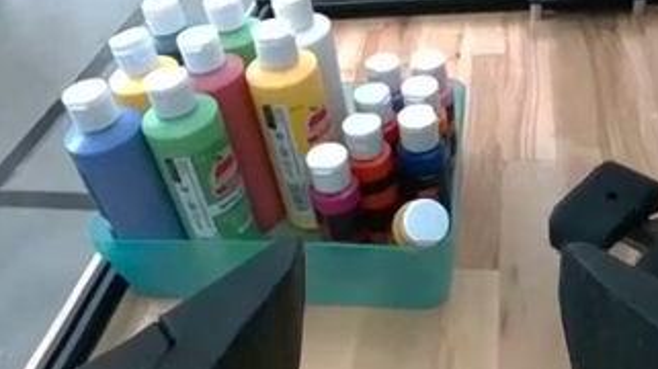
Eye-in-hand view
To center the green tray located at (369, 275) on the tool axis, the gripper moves 16 mm to the left and 156 mm down.
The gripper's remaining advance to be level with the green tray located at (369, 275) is 282 mm.
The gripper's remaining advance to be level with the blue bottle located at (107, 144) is 288 mm.
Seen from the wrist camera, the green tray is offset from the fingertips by 16 mm to the left.
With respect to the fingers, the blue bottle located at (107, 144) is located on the left.
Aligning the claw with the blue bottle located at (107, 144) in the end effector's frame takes 176 mm to the left and 70 mm down.
